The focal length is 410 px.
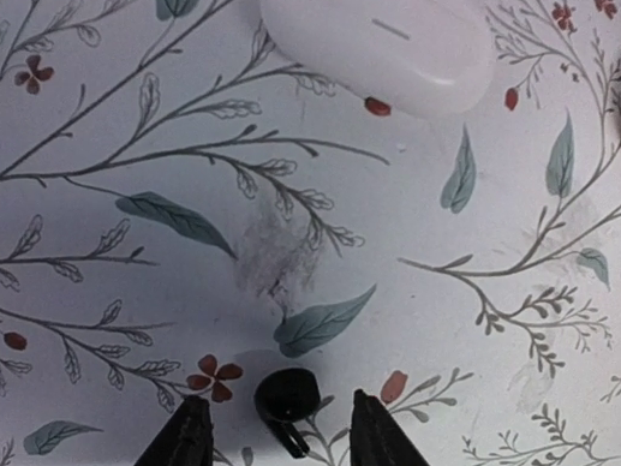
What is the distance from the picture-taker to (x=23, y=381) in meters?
0.099

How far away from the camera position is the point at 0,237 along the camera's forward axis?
0.313 ft

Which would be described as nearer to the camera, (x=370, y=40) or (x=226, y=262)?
(x=370, y=40)

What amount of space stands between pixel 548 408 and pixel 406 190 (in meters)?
0.107

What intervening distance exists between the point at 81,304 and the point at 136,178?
3.9 centimetres

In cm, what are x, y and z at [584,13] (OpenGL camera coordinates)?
(11.5, 8.7, -12.6)

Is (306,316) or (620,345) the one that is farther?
(620,345)

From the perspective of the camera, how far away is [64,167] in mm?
98

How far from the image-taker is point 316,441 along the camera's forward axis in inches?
4.61

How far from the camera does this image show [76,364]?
102 millimetres

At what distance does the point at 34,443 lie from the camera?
101 millimetres

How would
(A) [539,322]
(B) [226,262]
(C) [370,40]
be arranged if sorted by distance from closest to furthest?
1. (C) [370,40]
2. (B) [226,262]
3. (A) [539,322]

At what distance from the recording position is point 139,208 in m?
0.103

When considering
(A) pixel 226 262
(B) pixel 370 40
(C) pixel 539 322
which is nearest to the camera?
(B) pixel 370 40

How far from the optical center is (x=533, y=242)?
126 mm

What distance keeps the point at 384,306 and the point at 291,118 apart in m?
0.060

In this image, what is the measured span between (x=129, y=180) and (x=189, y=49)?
0.131 ft

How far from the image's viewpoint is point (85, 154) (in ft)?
0.324

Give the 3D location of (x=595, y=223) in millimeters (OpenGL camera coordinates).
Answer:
(109, 2, -132)

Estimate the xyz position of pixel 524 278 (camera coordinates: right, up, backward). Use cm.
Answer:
(7.2, -1.6, -12.6)

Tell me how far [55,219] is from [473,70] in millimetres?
120

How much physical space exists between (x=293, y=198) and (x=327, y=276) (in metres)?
0.024

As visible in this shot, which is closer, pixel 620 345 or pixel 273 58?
pixel 273 58
